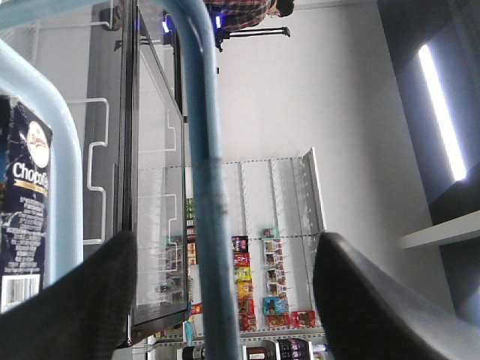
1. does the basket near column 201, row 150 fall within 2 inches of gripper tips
Yes
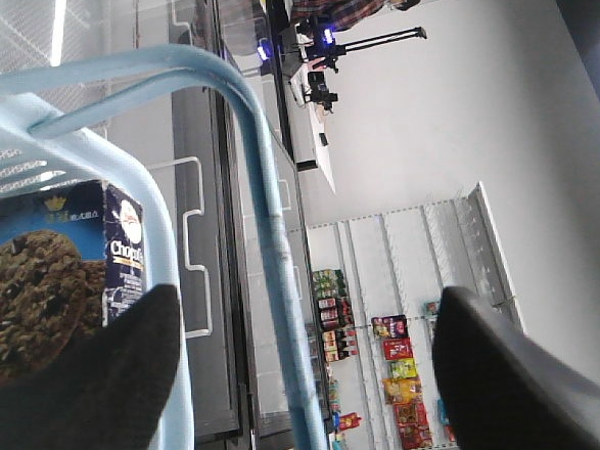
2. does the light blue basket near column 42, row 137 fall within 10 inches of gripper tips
Yes
